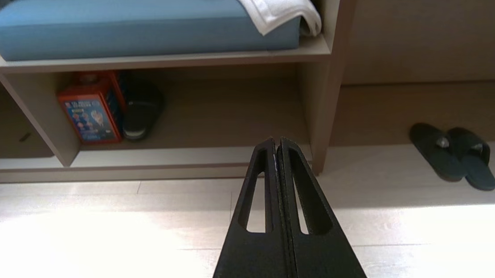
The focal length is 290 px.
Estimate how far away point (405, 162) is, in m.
0.978
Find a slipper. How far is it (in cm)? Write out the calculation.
Position in the image: (470, 147)
Opposite edges: (460, 163), (489, 153)
Apparent span = sqrt((489 - 460)**2 + (163 - 153)**2) = 31 px
Physical span ~ 9.8 cm
Depth = focal length * physical span / apparent span = 290 * 9.8 / 31 = 91.7 cm
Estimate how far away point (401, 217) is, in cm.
84.0
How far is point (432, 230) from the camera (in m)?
0.808
